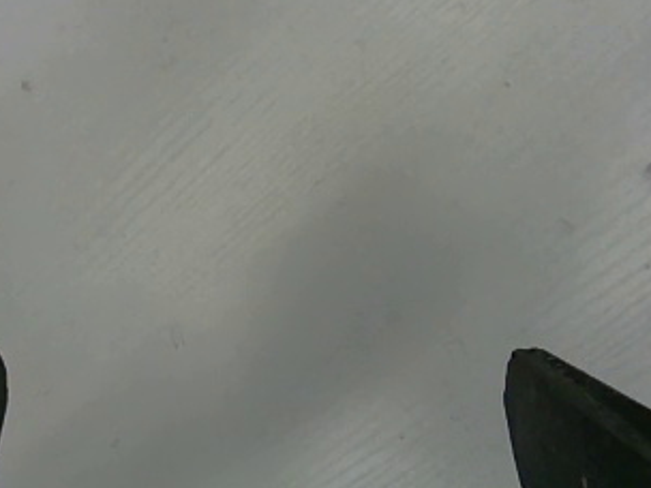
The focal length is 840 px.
Q: Find the depth of the point at [559, 95]. Use cm.
A: 24.1cm.
Q: So how far is the point at [343, 347] from the point at [559, 95]? Use cm.
A: 9.6cm.
Q: At what distance from the camera does the point at [193, 469] appear? Use cm.
A: 26.4cm.
Q: If I'm looking through this camera, how far away is the point at [639, 31]? Use cm.
A: 23.7cm.
Q: Work out how far the point at [127, 58] is from the camera's viewpoint. Use cm.
A: 25.3cm.
Q: Next, the distance between the point at [639, 31] and the point at [193, 469]. Use cm.
A: 18.6cm.
